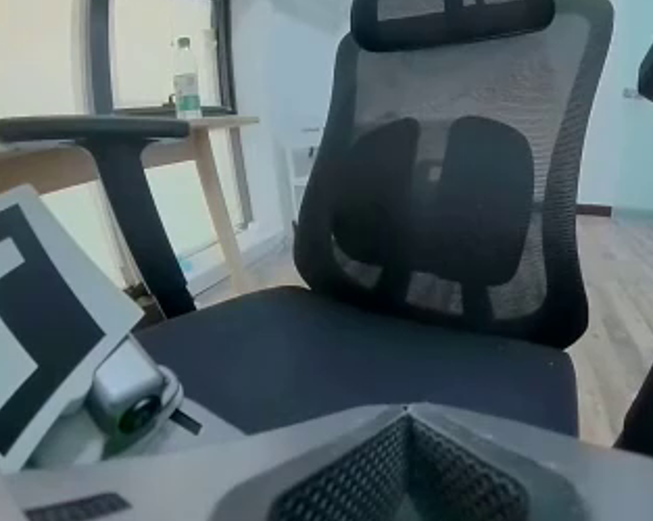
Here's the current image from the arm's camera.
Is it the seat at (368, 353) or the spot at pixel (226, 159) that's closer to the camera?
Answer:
The seat at (368, 353)
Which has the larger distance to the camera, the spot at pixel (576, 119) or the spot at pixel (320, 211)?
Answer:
The spot at pixel (320, 211)
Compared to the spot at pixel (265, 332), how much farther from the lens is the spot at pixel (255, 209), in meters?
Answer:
2.028 meters
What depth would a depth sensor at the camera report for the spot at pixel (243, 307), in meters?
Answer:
0.494 meters
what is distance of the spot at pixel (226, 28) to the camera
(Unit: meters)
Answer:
1.960 meters
